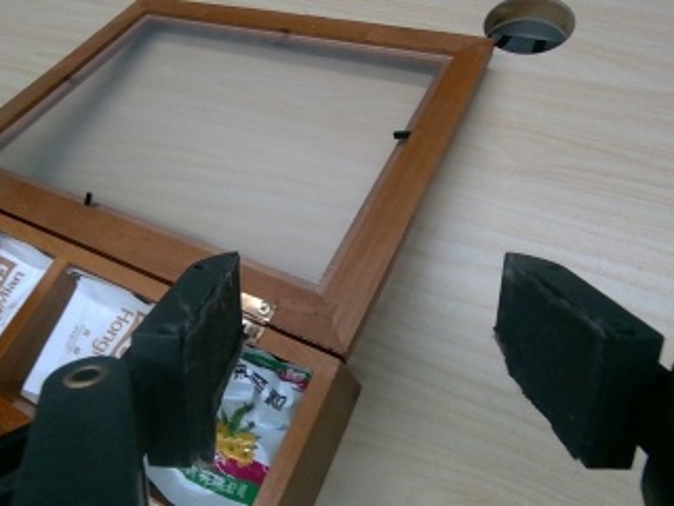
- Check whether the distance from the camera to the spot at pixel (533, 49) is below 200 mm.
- No
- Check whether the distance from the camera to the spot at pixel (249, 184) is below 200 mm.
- No
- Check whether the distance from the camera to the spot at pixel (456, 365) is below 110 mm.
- No
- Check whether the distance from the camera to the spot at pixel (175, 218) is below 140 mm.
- No
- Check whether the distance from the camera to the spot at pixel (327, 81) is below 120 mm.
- No
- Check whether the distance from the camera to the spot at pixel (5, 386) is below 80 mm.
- No
